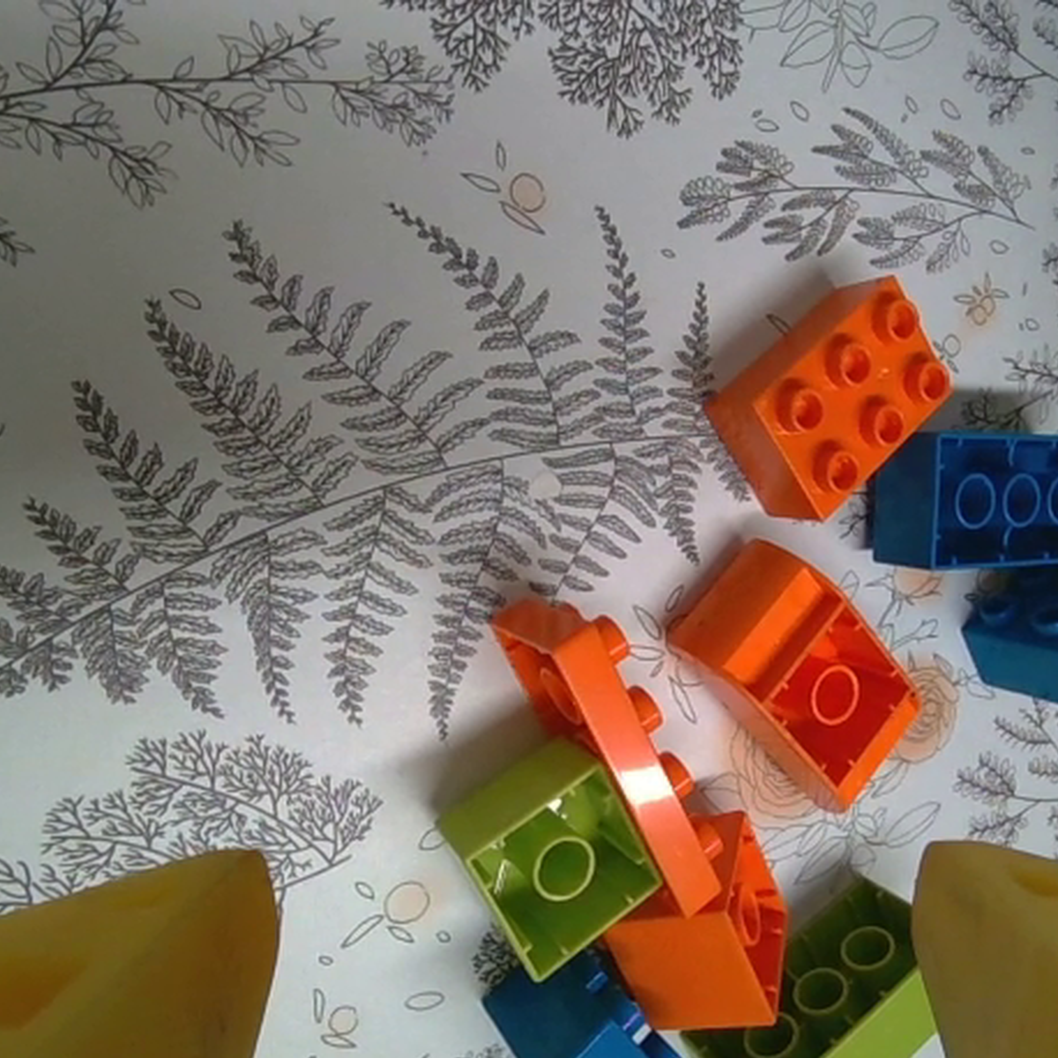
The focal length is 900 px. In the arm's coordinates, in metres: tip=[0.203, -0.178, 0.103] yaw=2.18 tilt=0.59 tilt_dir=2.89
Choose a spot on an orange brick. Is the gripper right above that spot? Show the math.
Orange brick: pixel (851, 382)
Going straight down, the gripper lands at: (378, 703)
Error right in the picture ≈ 0.096 m
Error up in the picture ≈ 0.062 m
Picture right, in the arm's axes = (cos(yaw), sin(yaw)) = (cos(2.18), sin(2.18)) = (-0.572, 0.820)
Picture up, in the arm's axes = (-sin(yaw), cos(yaw)) = (-0.820, -0.572)
Move = error right × picture right + error up × picture up = 0.096 × (-0.572, 0.820) + 0.062 × (-0.820, -0.572) = (-0.106, 0.043) m
New position = tip + move = (0.203, -0.178) + (-0.106, 0.043) = (0.097, -0.135) m
Distance to move = √((-0.106)² + 0.043²) = 0.114 m
Lined up (within 0.02 m)? 0.114 ≥ 0.02, so no
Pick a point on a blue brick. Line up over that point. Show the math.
Blue brick: pixel (964, 497)
Going straight down, the gripper lands at: (378, 703)
Error right in the picture ≈ 0.139 m
Error up in the picture ≈ 0.037 m
Picture right, in the arm's axes = (cos(yaw), sin(yaw)) = (cos(2.18), sin(2.18)) = (-0.572, 0.820)
Picture up, in the arm's axes = (-sin(yaw), cos(yaw)) = (-0.820, -0.572)
Move = error right × picture right + error up × picture up = 0.139 × (-0.572, 0.820) + 0.037 × (-0.820, -0.572) = (-0.110, 0.093) m
New position = tip + move = (0.203, -0.178) + (-0.110, 0.093) = (0.093, -0.085) m
Distance to move = √((-0.110)² + 0.093²) = 0.144 m
Lined up before moving (within 0.02 m)? 0.144 ≥ 0.02, so no
